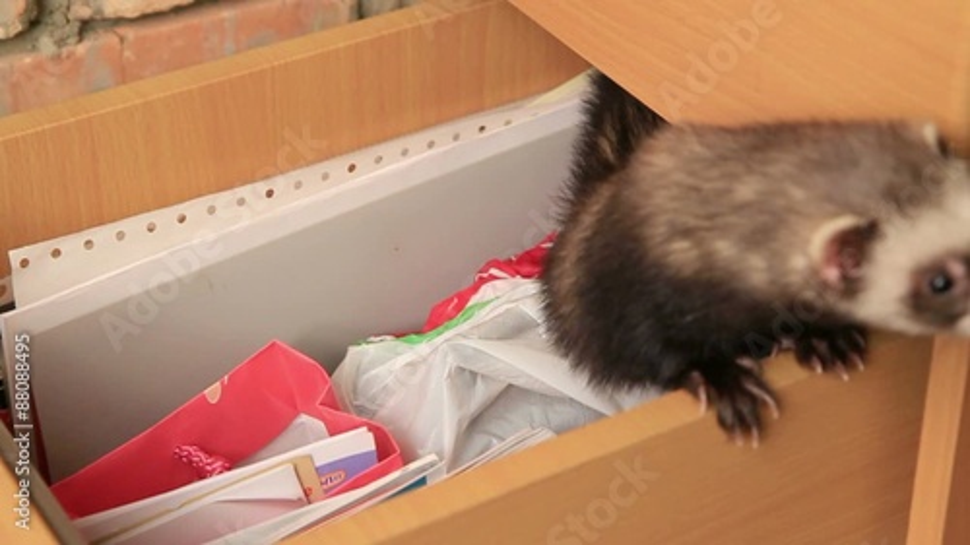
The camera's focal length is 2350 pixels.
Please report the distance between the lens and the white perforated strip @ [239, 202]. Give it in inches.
55.6 in

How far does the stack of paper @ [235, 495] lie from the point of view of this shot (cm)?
125.4 cm

